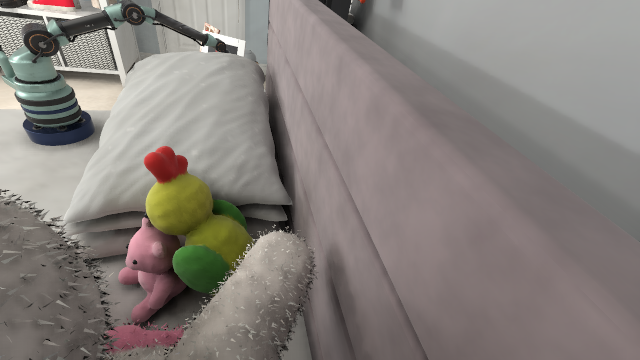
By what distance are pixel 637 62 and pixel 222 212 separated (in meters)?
0.645

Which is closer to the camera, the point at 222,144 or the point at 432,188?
the point at 432,188

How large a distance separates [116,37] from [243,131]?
221.3 cm

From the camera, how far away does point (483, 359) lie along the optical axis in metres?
0.173

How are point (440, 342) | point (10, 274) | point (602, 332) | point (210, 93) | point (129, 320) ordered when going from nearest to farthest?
1. point (602, 332)
2. point (10, 274)
3. point (440, 342)
4. point (129, 320)
5. point (210, 93)

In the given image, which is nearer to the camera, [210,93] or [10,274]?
[10,274]

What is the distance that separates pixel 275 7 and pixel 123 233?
0.810m

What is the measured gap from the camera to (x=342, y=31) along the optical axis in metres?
0.458

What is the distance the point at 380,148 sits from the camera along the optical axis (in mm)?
288

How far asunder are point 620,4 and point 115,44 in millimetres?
2810

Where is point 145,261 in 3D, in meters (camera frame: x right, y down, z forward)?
(-0.318, 0.148, 0.508)

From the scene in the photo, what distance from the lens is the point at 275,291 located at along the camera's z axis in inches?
12.79

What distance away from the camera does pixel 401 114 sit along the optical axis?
10.01 inches

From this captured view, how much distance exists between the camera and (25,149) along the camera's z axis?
34.46 inches

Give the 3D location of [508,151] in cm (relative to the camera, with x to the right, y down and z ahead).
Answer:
(14.6, -2.2, 21.6)

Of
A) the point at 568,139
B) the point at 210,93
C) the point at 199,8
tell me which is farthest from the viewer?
the point at 199,8

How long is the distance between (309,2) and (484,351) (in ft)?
2.341

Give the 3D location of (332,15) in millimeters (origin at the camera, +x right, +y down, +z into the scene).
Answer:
(25, -331, 563)

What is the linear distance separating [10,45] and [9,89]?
1.031ft

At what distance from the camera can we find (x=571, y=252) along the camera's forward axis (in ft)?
0.455

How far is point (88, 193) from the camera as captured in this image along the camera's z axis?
22.89 inches

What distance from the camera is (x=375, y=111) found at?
29.6 centimetres

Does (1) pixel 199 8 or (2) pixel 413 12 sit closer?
(2) pixel 413 12
